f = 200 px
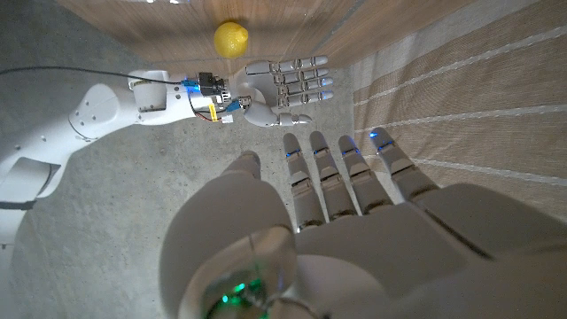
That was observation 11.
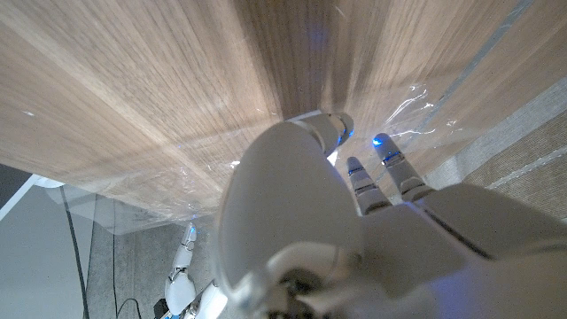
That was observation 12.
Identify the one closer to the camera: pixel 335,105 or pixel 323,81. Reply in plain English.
Between pixel 335,105 and pixel 323,81, the one closer to the camera is pixel 323,81.
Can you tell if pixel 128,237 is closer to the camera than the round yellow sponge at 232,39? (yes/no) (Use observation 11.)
No
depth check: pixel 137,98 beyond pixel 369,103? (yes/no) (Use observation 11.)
No
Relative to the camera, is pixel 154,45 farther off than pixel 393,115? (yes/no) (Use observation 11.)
No
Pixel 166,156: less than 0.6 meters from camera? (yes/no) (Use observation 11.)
No
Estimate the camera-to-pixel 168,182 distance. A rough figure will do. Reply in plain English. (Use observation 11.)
The camera is separated from pixel 168,182 by 0.92 meters.
